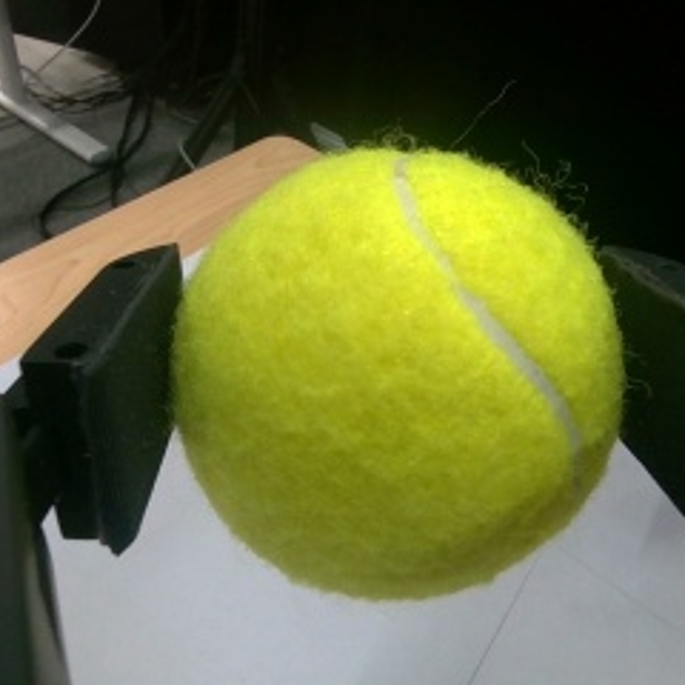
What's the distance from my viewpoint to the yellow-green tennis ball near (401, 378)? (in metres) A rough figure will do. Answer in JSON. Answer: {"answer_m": 0.08}
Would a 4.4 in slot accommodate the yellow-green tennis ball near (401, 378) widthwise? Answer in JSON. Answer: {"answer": true}
